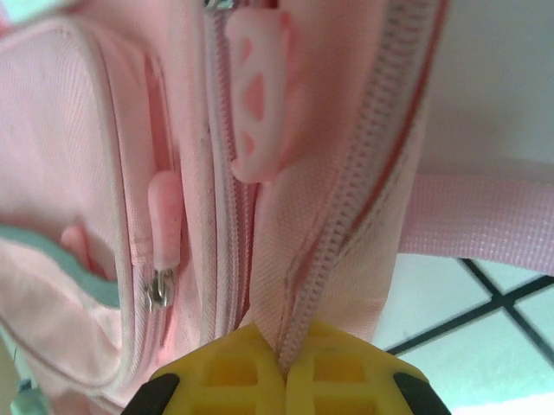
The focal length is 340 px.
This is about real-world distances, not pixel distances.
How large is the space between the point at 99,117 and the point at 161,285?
2.73 inches

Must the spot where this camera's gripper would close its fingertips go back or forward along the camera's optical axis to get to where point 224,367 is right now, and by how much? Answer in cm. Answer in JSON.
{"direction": "back", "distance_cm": 2.2}

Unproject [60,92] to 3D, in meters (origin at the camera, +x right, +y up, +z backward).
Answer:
(-0.085, 0.047, -0.134)

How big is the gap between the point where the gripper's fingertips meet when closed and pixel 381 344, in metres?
0.063

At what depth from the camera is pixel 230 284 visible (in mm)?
108

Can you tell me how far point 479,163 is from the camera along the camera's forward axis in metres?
0.099

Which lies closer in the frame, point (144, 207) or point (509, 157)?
point (509, 157)

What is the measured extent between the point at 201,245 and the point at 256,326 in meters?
0.040

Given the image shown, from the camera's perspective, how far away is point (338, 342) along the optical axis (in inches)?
2.91

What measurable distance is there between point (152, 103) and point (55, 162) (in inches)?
2.79

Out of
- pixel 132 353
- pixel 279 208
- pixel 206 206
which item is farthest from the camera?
pixel 132 353

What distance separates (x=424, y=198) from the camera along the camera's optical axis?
106mm

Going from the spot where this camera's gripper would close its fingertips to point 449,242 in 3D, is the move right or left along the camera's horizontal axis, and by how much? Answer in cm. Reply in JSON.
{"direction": "right", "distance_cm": 5.2}

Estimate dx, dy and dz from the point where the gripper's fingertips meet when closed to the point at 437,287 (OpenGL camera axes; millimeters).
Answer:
(54, 8, -25)

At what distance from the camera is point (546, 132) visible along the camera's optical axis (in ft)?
0.292

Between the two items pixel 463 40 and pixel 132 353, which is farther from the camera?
pixel 132 353

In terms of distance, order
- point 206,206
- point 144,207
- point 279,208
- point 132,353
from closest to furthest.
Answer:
1. point 279,208
2. point 206,206
3. point 144,207
4. point 132,353

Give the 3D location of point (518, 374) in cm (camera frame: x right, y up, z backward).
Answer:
(7.8, -5.3, -10.9)

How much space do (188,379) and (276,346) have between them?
1.9cm

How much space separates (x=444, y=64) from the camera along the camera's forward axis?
0.097m

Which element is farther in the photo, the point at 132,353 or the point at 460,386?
the point at 132,353

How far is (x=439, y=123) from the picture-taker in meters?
0.102

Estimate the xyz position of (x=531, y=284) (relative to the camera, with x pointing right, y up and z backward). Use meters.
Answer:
(0.075, -0.022, -0.100)

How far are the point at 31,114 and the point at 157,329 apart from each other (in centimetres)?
11.5

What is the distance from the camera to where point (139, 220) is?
13.0 cm

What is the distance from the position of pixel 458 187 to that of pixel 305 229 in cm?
5.5

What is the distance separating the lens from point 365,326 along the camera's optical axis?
12.2 cm
